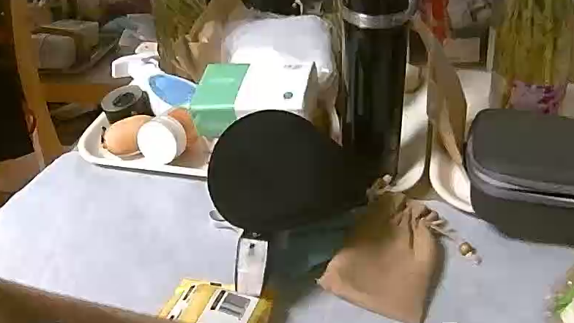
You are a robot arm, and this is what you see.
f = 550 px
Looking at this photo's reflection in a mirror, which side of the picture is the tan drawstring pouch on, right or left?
left
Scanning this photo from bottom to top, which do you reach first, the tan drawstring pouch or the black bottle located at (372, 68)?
the tan drawstring pouch
